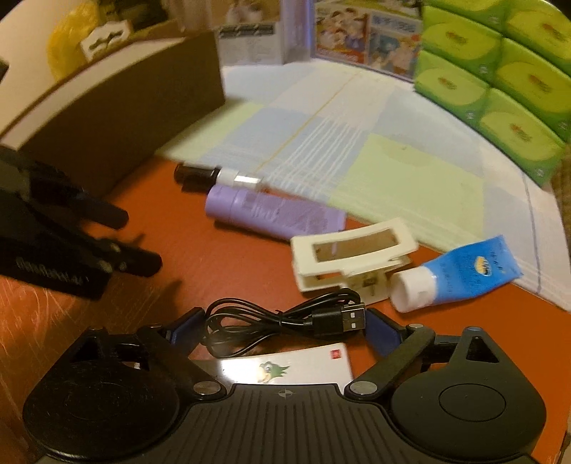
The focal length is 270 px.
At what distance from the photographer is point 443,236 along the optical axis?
0.665ft

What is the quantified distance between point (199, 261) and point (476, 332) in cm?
18.8

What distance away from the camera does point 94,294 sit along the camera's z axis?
0.101 metres

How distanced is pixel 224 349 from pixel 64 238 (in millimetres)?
98

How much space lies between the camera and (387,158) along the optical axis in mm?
259

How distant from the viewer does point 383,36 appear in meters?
0.336

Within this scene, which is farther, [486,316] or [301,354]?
[486,316]

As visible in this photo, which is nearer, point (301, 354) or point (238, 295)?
point (301, 354)

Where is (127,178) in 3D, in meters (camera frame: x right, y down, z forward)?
(-0.187, -0.079, 0.267)

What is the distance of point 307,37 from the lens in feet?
1.383

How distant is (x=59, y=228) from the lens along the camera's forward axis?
0.089 m

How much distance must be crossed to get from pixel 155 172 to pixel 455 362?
0.309 m

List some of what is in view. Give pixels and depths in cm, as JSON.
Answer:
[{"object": "clip", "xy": [352, 255], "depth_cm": 17.7}, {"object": "white card box", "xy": [286, 368], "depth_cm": 13.1}]

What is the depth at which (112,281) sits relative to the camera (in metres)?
0.193

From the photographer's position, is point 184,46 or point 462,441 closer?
point 462,441

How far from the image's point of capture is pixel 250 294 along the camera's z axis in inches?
7.30

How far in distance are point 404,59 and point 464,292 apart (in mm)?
417

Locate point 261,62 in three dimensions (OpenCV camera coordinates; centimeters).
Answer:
(-4.7, -35.4, 42.6)
